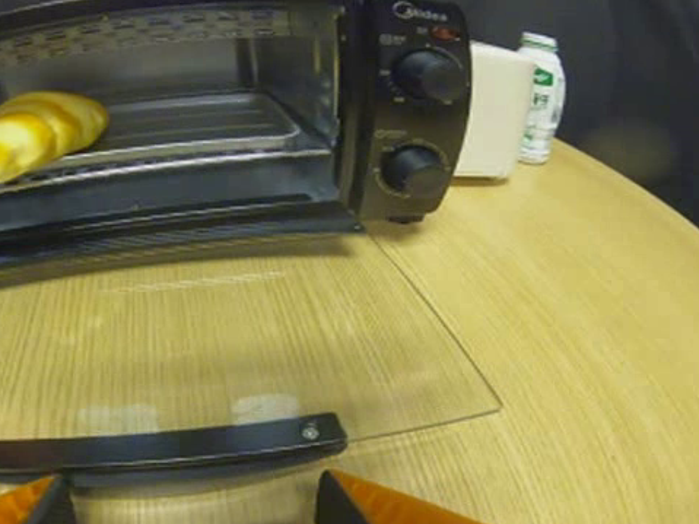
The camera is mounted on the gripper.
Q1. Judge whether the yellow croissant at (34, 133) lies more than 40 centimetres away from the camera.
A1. no

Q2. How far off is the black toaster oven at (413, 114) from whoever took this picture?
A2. 26 centimetres

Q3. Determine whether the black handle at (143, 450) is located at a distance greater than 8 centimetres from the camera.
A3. yes

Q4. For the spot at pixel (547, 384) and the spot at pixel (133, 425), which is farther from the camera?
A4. the spot at pixel (547, 384)

